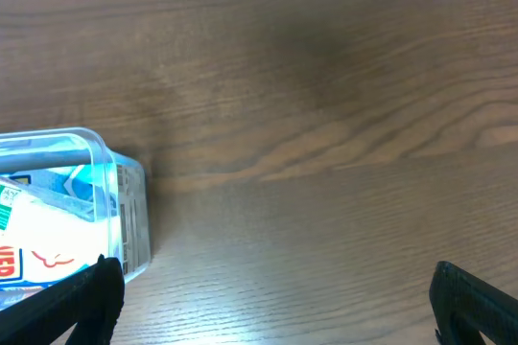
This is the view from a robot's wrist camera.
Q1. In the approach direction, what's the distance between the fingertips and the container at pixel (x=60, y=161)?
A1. Approximately 0.178 metres.

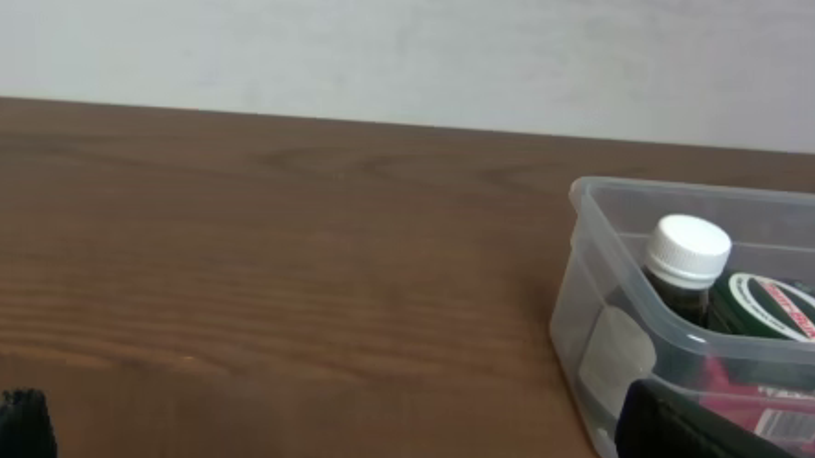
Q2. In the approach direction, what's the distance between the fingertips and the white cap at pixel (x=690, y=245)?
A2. Approximately 0.147 metres.

